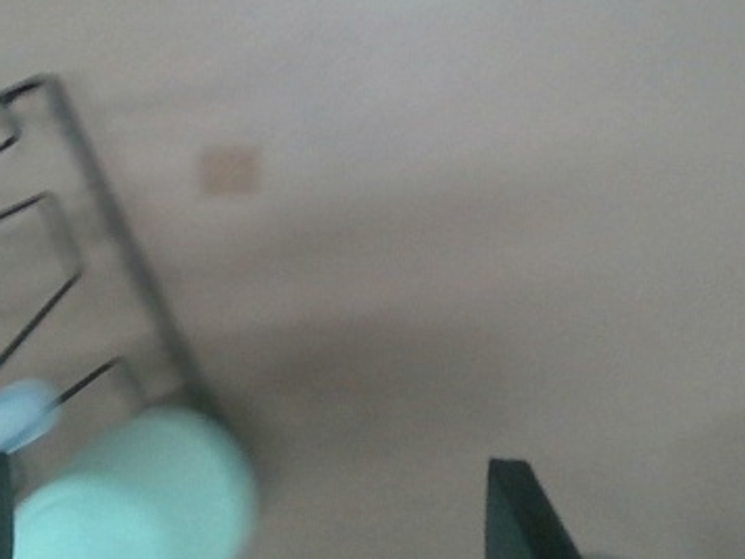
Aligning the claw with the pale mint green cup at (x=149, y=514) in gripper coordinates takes 5 cm to the left and 9 cm down.
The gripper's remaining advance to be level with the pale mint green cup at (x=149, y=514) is 15 cm.
